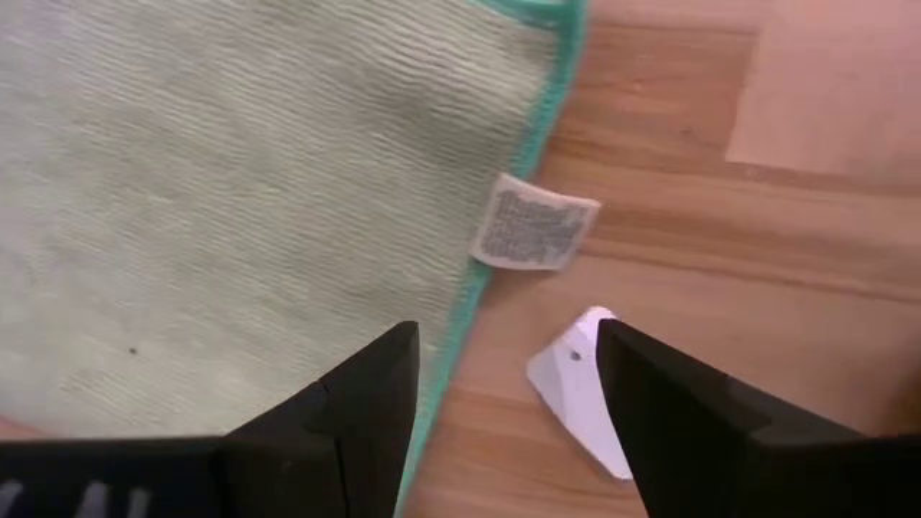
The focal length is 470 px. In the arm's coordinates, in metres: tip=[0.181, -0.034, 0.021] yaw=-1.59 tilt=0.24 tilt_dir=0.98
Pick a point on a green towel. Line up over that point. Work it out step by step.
Green towel: at (261, 144)
Where the gripper would land: (527, 293)
Offset right in the picture ≈ -0.084 m
Offset up in the picture ≈ 0.044 m
Picture right, in the arm's axes = (cos(yaw), sin(yaw)) = (cos(-1.59), sin(-1.59)) = (-0.019, -1.000)
Picture up, in the arm's axes = (-sin(yaw), cos(yaw)) = (1.000, -0.019)
Move = offset right × picture right + offset up × picture up = -0.084 × (-0.019, -1.000) + 0.044 × (1.000, -0.019) = (0.046, 0.083) m
New position = tip + move = (0.181, -0.034) + (0.046, 0.083) = (0.227, 0.049) m
Distance to move = √(0.046² + 0.083²) = 0.095 m
Lined up before moving (within 0.02 m)? 0.095 ≥ 0.02, so no
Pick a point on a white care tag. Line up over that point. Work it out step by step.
White care tag: at (538, 220)
Where the gripper would land: (527, 293)
Offset right in the picture ≈ 0.003 m
Offset up in the picture ≈ 0.022 m
Picture right, in the arm's axes = (cos(yaw), sin(yaw)) = (cos(-1.59), sin(-1.59)) = (-0.019, -1.000)
Picture up, in the arm's axes = (-sin(yaw), cos(yaw)) = (1.000, -0.019)
Move = offset right × picture right + offset up × picture up = 0.003 × (-0.019, -1.000) + 0.022 × (1.000, -0.019) = (0.022, -0.003) m
New position = tip + move = (0.181, -0.034) + (0.022, -0.003) = (0.203, -0.037) m
Distance to move = √(0.022² + (-0.003)²) = 0.022 m
Lined up before moving (within 0.02 m)? 0.022 ≥ 0.02, so no
